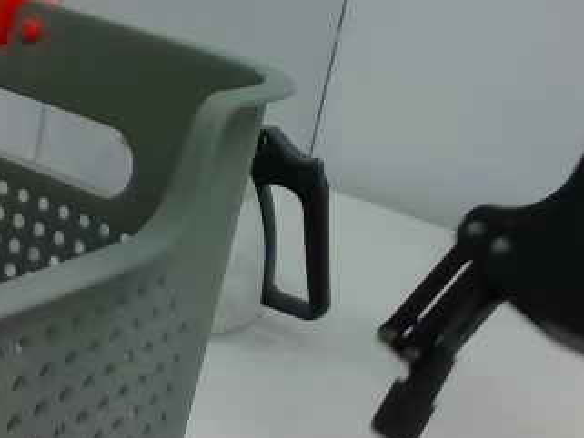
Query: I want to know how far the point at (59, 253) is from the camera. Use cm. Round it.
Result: 41
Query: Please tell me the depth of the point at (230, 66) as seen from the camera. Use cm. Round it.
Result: 36
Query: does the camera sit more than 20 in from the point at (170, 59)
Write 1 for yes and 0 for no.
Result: 0
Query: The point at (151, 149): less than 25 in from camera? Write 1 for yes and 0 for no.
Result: 1
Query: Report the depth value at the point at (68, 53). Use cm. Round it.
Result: 40
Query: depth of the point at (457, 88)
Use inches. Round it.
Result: 37
